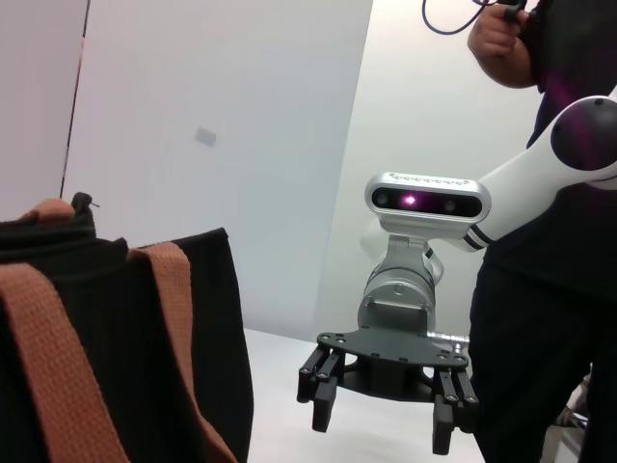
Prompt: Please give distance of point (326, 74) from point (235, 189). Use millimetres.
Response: 201 mm

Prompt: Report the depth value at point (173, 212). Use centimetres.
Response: 84.6 cm

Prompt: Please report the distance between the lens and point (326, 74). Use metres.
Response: 0.794 m

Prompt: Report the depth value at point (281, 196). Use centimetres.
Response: 82.7 cm

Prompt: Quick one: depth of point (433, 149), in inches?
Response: 58.2 in

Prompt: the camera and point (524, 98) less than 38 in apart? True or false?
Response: False

